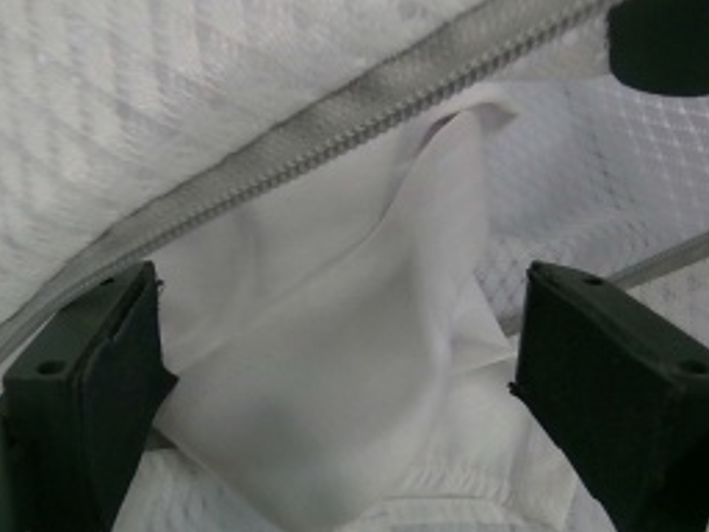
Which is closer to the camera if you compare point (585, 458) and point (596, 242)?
Point (585, 458) sits closer.
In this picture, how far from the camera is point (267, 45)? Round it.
I'd estimate 0.07 m.
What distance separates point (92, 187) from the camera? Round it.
Depth: 0.06 m.
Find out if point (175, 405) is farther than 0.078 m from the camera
Yes
